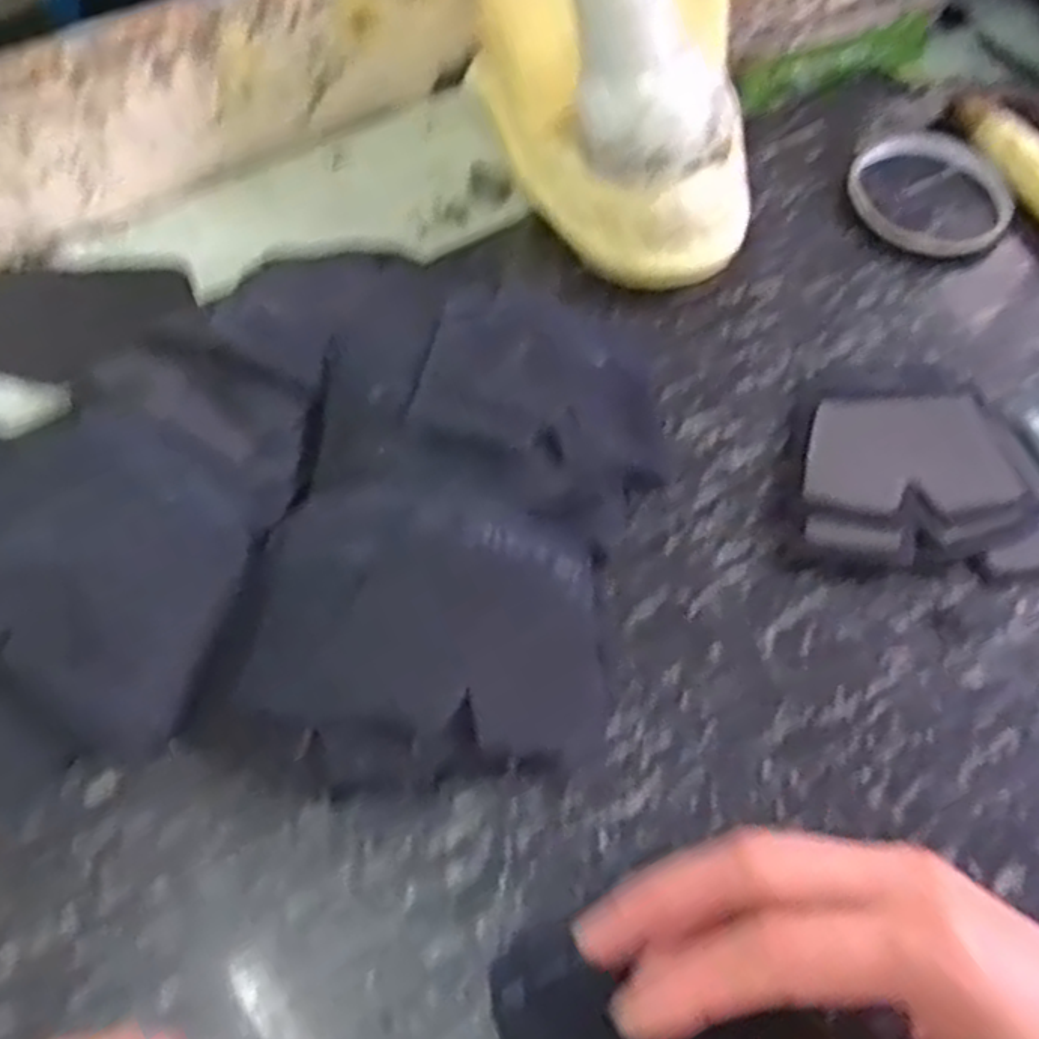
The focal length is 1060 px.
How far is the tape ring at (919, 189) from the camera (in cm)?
54.3
